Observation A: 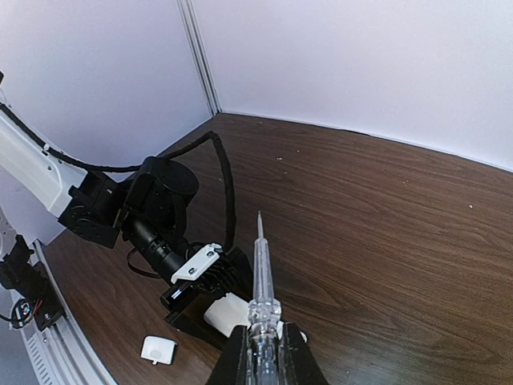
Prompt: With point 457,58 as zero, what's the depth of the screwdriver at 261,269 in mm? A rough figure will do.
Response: -290

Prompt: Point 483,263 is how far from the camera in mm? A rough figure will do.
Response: 302

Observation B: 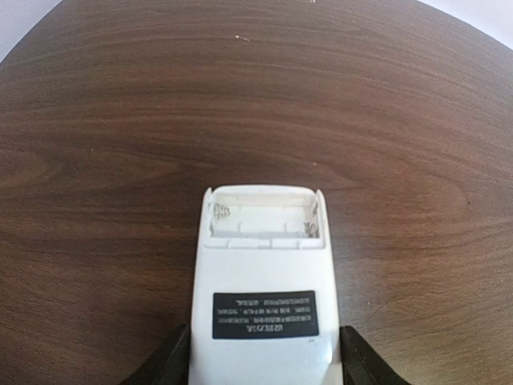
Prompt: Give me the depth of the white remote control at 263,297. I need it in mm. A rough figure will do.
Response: 93

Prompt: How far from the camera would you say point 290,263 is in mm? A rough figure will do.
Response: 100

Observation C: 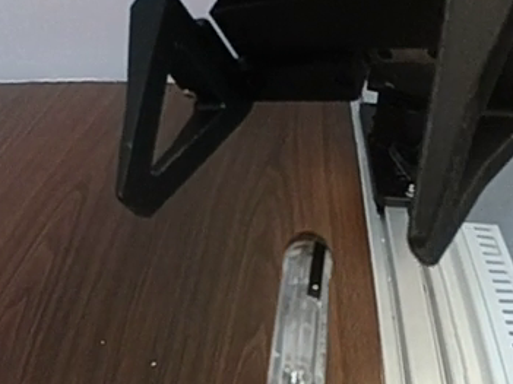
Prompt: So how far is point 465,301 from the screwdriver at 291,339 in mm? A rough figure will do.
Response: 295

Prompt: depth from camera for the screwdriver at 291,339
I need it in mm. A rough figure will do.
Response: 110

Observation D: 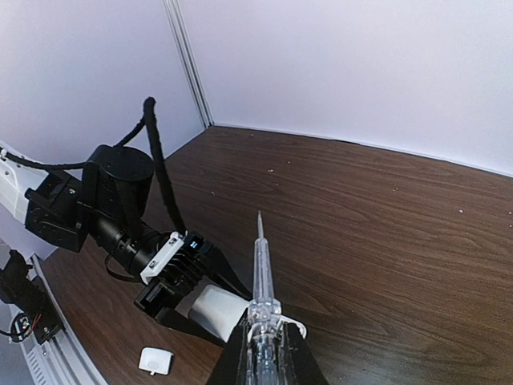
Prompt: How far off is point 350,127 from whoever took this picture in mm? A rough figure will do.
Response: 646

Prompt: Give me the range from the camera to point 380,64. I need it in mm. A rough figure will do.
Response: 512

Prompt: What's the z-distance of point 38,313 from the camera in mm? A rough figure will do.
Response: 371

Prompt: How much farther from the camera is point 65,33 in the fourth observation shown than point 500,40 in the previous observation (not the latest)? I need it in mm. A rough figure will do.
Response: 383

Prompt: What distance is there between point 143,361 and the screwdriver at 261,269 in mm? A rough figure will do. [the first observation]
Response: 319

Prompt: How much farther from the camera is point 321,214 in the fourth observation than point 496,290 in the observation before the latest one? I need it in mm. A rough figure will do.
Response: 117

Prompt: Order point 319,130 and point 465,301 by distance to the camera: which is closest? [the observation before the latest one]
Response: point 465,301

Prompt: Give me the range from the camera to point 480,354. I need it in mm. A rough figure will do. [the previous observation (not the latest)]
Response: 314

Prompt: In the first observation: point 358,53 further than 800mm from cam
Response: No

